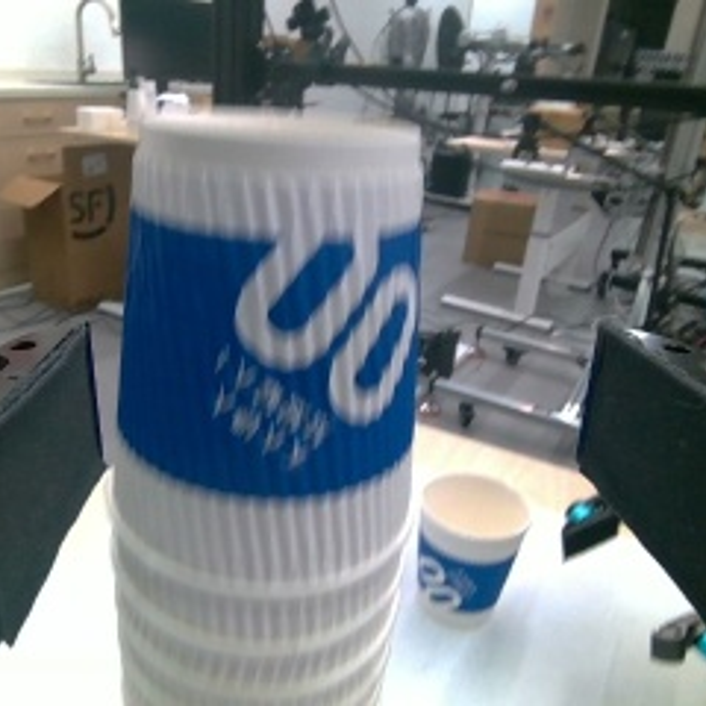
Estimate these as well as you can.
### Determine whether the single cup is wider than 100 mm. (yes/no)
no

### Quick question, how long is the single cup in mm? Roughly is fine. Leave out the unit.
97

